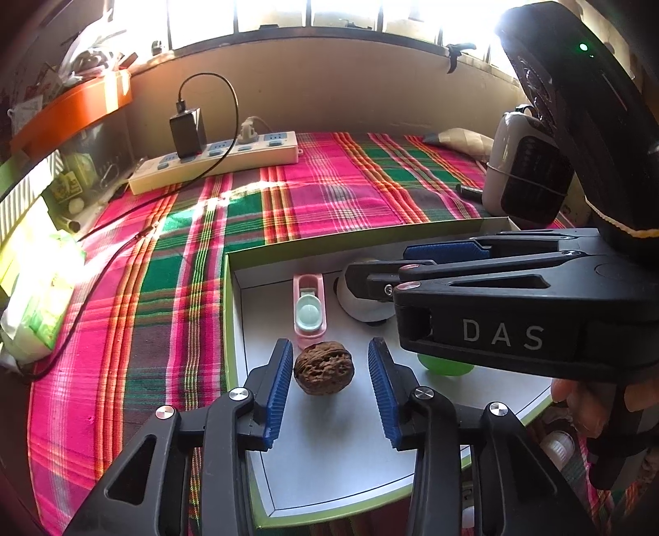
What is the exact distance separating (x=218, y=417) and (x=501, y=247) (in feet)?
0.491

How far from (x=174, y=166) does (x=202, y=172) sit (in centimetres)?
4.4

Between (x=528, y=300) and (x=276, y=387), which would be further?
(x=276, y=387)

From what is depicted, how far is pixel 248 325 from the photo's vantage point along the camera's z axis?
152 mm

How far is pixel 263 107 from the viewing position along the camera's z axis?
1.300 ft

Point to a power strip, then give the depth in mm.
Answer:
(237,159), 286 mm

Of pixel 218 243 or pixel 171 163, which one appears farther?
pixel 171 163

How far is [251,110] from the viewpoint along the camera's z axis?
15.54 inches

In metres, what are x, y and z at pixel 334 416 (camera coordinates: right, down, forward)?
(0.002, 0.071, 0.119)

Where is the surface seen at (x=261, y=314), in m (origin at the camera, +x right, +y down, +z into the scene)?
(-0.043, 0.022, 0.158)

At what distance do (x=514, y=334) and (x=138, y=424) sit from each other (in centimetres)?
18.4

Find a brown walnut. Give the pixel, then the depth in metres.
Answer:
(324, 368), 0.112 metres

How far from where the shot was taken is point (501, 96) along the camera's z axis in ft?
1.287

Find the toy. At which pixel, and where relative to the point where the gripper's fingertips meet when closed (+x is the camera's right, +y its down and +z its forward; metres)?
(363, 309), offset (0.020, -0.017, 0.020)

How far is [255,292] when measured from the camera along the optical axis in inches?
6.64

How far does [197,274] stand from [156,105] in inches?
17.44

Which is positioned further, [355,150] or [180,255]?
[355,150]

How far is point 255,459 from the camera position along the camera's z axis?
0.097m

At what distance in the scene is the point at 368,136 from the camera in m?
0.400

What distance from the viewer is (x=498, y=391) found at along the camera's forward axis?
0.124 metres
